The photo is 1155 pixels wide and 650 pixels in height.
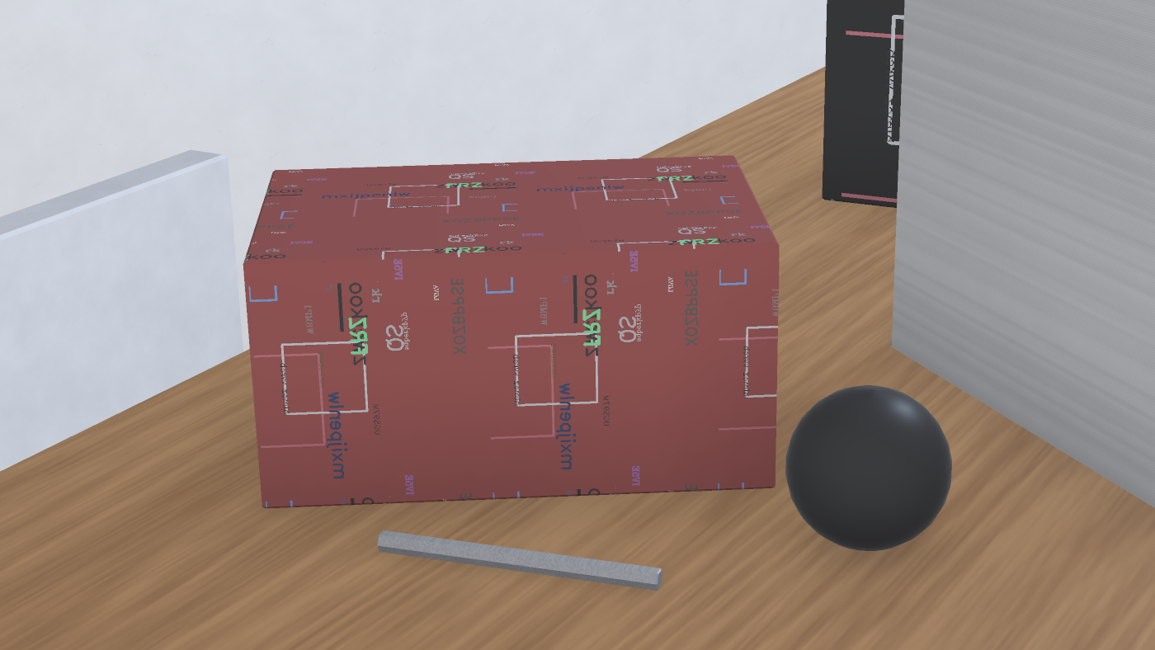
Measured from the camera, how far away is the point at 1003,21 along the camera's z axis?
53.7cm

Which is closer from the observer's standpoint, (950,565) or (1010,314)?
(950,565)

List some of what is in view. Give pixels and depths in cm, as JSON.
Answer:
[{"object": "box", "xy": [512, 332], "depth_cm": 50.2}]

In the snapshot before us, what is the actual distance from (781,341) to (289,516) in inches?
7.19

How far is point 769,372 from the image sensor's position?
510 mm

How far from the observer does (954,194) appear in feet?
1.877

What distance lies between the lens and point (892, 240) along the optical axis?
2.358ft

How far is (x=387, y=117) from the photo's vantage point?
299.2cm

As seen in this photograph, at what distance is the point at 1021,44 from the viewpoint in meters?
0.530

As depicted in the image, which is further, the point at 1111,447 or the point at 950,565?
the point at 1111,447

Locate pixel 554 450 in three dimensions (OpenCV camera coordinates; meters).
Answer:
(-0.006, 0.032, 0.514)

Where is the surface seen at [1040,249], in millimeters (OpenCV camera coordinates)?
(124, -20, 536)

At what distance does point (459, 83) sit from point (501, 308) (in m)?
2.550

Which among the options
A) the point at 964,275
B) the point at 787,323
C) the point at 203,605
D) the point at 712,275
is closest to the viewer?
the point at 203,605

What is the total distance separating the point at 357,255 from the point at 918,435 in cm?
14.3

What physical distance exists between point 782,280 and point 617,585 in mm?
228

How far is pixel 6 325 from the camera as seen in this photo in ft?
6.483

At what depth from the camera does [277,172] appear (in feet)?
1.863
